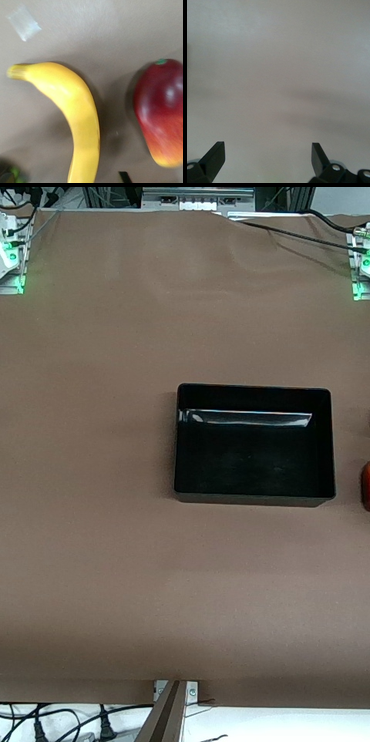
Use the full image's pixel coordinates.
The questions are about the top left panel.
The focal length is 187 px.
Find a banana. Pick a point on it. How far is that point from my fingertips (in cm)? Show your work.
Where the fingertips would meet: pixel (67, 177), depth ≈ 16.4 cm
Banana: pixel (77, 119), depth ≈ 19.8 cm
Ahead = object depth − fingertip depth = 19.8 − 16.4 = 3.4 cm
Right of the fingertips ≈ 0.9 cm
Down from the fingertips ≈ -4.9 cm
Distance = √(ahead² + right² + down²) = √(3.4² + 0.9² + (-4.9)²) = 6.0 cm
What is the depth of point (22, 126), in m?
0.240
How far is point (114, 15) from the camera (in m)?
0.188
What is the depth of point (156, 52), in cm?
20.0
